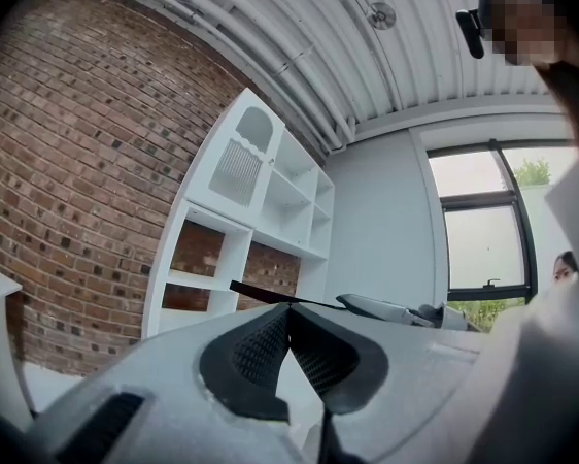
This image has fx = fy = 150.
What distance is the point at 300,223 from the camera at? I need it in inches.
39.2

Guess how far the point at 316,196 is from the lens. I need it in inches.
51.9

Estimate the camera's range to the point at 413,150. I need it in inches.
46.6

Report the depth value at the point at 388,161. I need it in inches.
52.0

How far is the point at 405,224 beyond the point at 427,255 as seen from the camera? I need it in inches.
6.3

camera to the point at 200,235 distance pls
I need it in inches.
28.8

